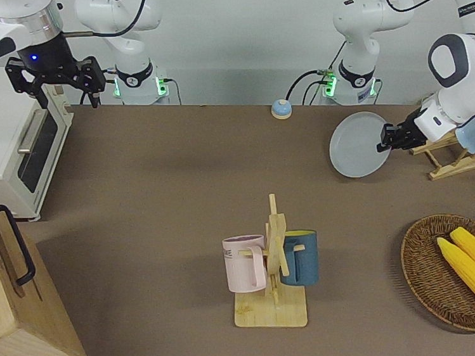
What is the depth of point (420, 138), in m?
0.924
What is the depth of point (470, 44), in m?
0.790
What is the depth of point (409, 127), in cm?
92.4
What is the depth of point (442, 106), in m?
0.838
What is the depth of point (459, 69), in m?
0.787
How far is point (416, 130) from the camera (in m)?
0.913
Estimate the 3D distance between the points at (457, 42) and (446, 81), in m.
0.078
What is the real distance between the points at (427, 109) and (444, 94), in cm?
4.7
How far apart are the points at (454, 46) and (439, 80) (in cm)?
7.2
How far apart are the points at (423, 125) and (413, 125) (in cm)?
7.6
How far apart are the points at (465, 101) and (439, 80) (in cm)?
7.1
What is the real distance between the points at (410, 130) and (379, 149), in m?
0.125
